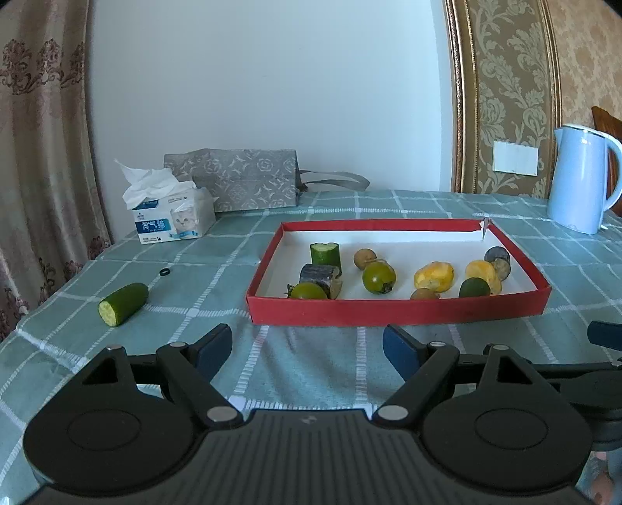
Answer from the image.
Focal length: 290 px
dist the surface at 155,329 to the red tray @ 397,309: 9.7 inches
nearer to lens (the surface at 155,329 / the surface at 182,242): the surface at 155,329
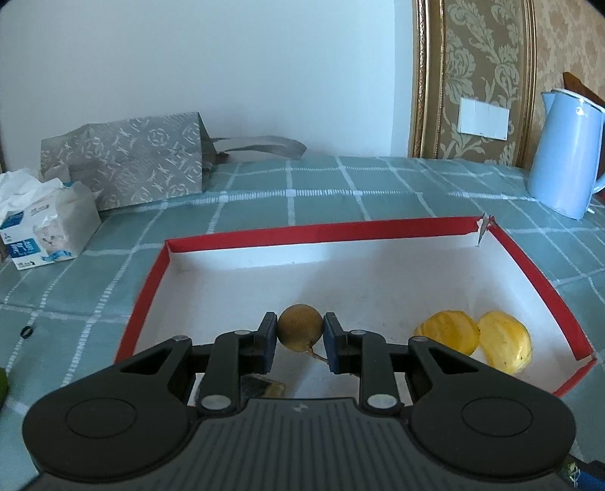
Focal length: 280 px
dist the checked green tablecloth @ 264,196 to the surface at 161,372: 12.7 inches
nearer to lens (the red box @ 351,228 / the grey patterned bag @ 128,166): the red box
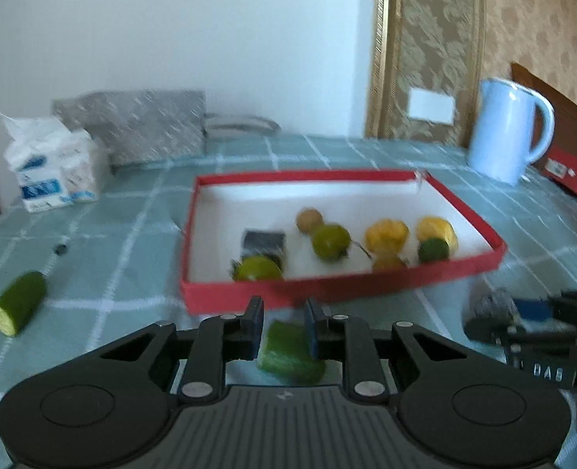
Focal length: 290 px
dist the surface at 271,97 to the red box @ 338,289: 27.0 inches
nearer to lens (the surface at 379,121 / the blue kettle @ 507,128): the blue kettle @ 507,128
